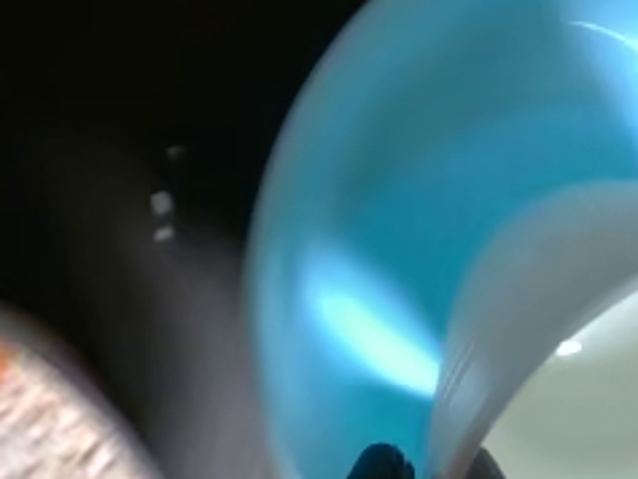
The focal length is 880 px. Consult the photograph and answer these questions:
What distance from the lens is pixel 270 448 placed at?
173 mm

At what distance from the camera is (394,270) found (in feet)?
0.521

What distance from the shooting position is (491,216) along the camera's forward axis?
0.161 metres

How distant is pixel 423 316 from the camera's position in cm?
16.2

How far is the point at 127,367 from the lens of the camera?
6.55 inches

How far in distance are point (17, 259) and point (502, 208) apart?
0.087 m

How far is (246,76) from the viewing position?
0.159 metres

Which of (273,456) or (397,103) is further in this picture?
(273,456)

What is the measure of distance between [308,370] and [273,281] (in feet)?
0.054

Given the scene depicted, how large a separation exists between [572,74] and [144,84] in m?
0.078

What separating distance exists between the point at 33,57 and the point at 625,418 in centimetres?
11.7

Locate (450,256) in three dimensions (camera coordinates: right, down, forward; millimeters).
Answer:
(25, 3, 161)

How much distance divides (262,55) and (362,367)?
59 mm

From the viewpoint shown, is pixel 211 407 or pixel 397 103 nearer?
pixel 397 103

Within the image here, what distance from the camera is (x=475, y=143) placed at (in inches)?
6.15

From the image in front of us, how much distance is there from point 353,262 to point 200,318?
3.2 centimetres

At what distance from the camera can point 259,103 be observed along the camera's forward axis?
16.1 cm

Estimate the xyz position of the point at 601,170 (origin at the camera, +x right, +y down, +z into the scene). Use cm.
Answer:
(5.5, -1.3, 16.4)

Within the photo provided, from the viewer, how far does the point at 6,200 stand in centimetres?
15.8

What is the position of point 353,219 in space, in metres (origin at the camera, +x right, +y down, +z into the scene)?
(0.006, -0.004, 0.154)
